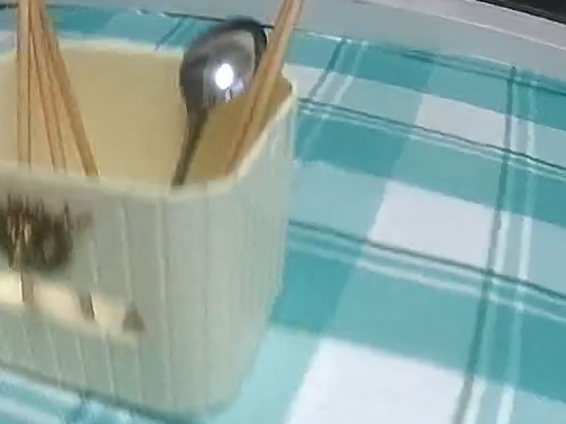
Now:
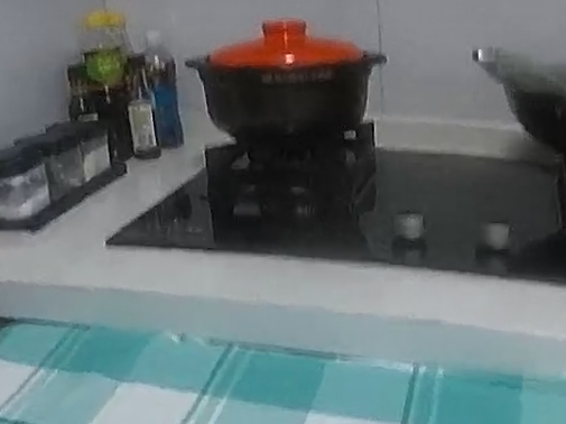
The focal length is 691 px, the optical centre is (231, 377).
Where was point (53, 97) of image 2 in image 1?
out of view
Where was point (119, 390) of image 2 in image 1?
[88, 42]
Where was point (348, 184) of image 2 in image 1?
out of view
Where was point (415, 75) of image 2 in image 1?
out of view
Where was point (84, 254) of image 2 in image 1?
out of view
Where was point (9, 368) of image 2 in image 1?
out of view
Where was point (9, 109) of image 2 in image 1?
out of view
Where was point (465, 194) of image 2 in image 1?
out of view
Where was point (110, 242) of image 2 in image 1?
out of view
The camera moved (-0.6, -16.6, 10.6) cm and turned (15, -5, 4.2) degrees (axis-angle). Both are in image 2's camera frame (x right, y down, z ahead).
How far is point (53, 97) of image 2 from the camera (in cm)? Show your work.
In image 1: out of view, so can't triangulate
Estimated depth ≈ 97.7 cm
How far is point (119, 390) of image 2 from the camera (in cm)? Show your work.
In image 1: (88, 42)
Lens distortion: too large to triangulate
Estimated depth ≈ 60.2 cm
